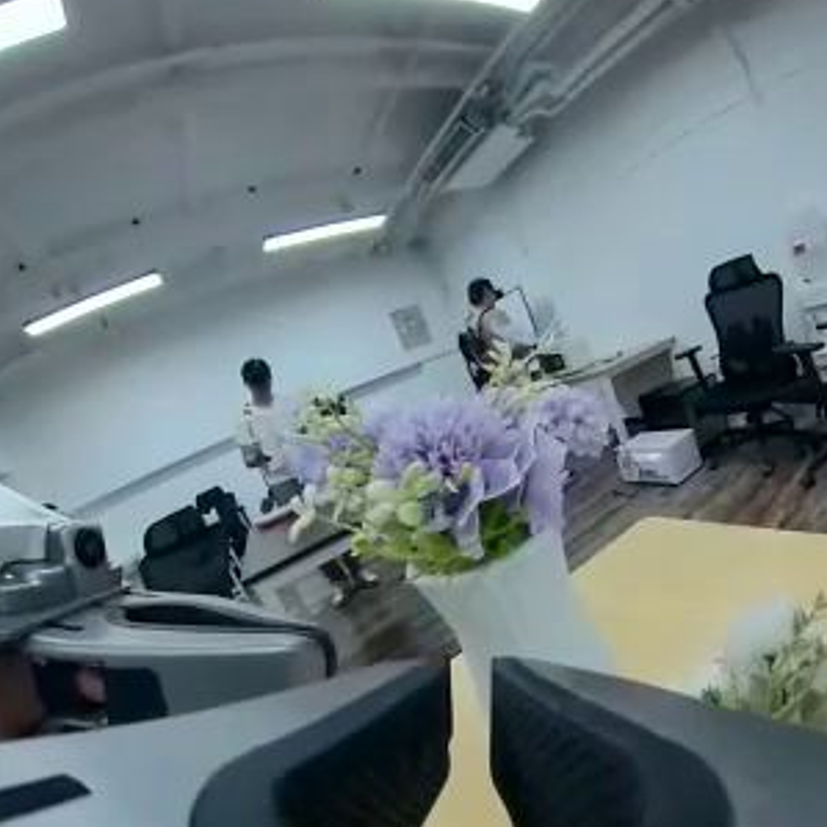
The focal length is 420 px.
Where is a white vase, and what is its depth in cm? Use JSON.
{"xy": [521, 604], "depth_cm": 20.1}
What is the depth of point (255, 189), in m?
3.523
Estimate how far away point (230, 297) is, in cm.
475.5
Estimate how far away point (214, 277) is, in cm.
437.0
